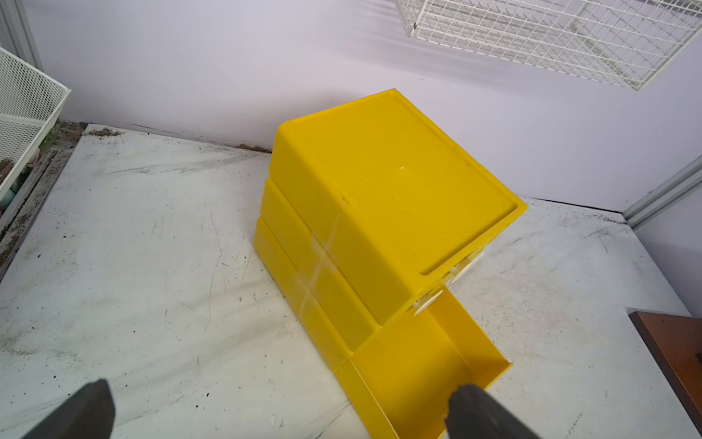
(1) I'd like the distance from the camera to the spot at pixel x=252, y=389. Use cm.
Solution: Looks like 40.9 cm.
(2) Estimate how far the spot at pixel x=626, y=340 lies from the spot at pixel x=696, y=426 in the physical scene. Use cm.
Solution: Roughly 11.7 cm.
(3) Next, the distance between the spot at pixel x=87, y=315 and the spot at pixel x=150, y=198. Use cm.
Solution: About 18.6 cm.
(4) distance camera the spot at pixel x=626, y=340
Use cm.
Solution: Roughly 67.1 cm from the viewpoint.
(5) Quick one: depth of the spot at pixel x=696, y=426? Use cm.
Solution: Looks like 61.5 cm.
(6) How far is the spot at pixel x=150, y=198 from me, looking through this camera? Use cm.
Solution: About 50.0 cm from the camera.
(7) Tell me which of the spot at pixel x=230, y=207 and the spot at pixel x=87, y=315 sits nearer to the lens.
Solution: The spot at pixel x=87, y=315 is nearer the lens.
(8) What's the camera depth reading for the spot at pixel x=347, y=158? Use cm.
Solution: The camera is 35.7 cm from the spot at pixel x=347, y=158.
